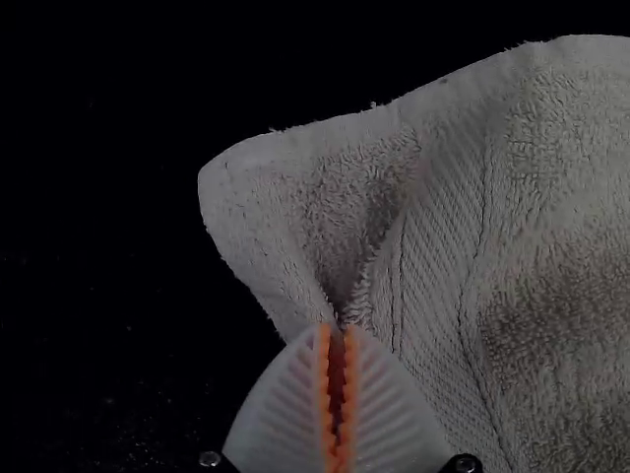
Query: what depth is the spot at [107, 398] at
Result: It's roughly 113 millimeters from the lens.
